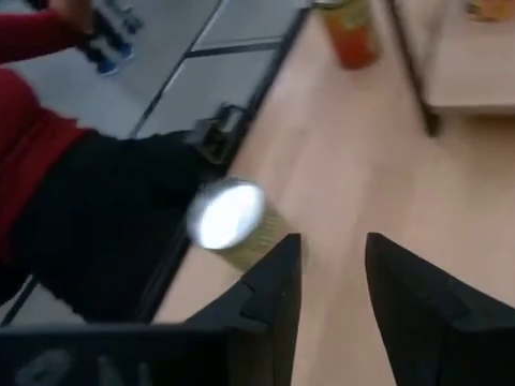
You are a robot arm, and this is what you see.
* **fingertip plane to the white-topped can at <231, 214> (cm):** 16
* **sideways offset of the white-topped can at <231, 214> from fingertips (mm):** 72 left
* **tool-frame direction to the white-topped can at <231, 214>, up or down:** down
